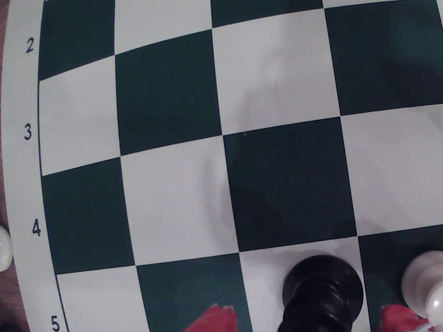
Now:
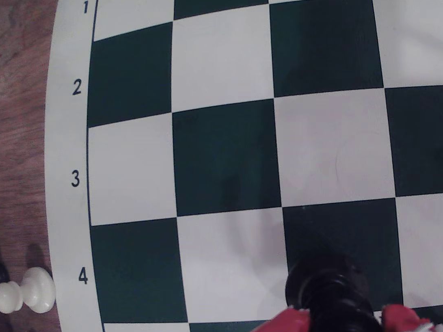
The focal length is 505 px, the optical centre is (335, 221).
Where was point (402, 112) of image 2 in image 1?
[344, 32]
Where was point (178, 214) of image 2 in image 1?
[122, 153]
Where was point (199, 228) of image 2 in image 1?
[142, 165]
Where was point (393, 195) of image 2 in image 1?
[338, 114]
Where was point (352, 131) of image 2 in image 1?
[292, 53]
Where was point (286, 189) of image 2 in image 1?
[226, 118]
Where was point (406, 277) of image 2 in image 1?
[357, 201]
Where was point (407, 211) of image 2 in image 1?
[354, 130]
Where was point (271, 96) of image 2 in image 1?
[209, 27]
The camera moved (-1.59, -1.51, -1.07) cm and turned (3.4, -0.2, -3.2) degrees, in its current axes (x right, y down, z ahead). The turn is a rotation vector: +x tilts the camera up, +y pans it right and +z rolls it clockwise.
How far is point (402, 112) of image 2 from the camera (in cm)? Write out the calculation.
Match in image 1: (344, 32)
Lens distortion: too large to triangulate
Estimated depth ≈ 16.3 cm
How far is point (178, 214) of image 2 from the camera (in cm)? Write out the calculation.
Match in image 1: (122, 153)
Lens distortion: too large to triangulate
Estimated depth ≈ 16.5 cm
